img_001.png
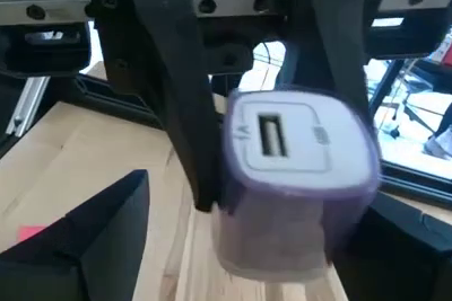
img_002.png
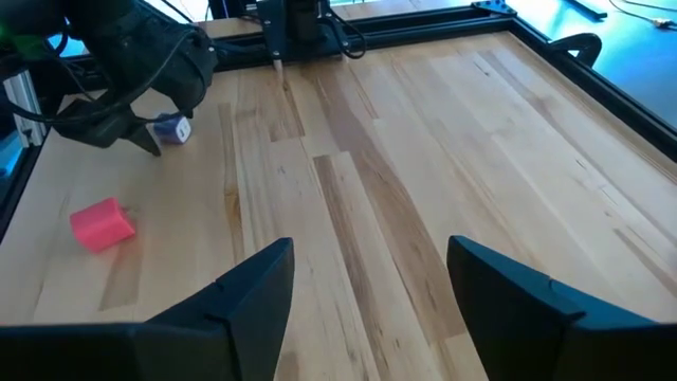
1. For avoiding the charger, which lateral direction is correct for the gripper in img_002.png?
Right.
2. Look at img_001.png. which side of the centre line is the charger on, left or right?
Right.
